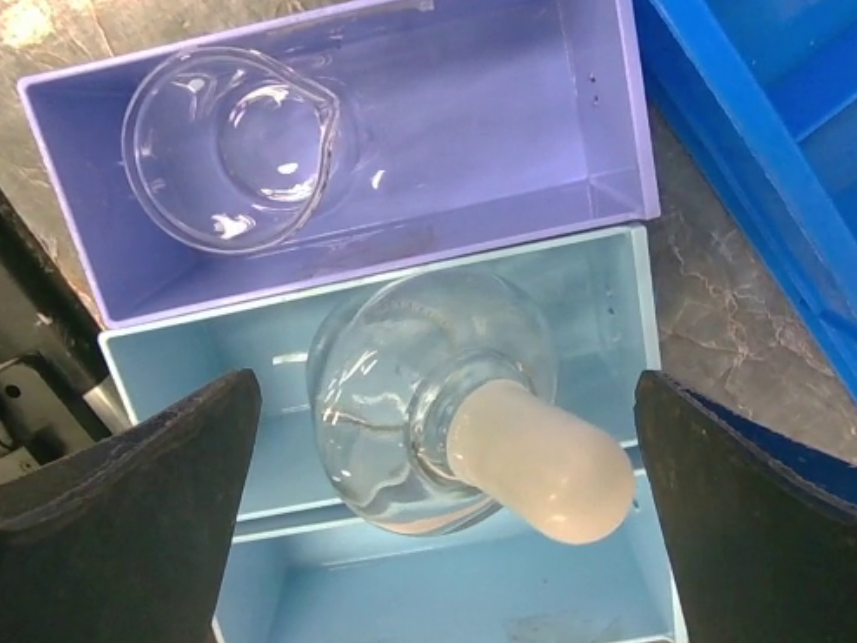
In reality, the purple bin near (x=489, y=82) is 7.4 centimetres wide.
The purple bin near (x=489, y=82) and the blue divided bin near (x=331, y=603) are 22.5 centimetres apart.
The true length of the purple bin near (x=489, y=82), not its pixel size, is 16.5 centimetres.
